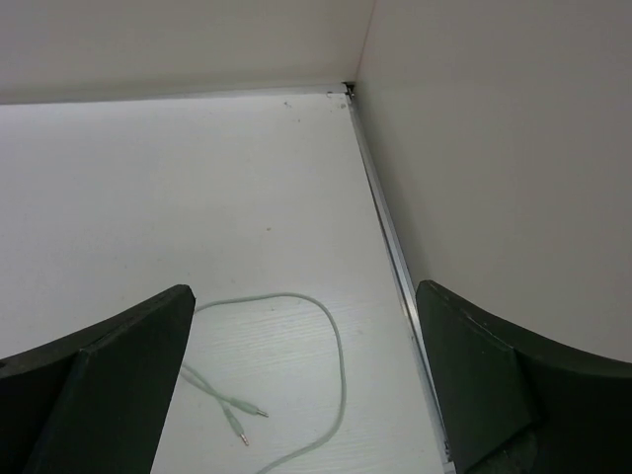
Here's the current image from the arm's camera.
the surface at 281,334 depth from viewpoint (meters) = 0.510
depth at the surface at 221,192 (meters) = 0.594
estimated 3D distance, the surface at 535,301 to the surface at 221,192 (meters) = 0.440
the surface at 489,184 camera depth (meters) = 0.405
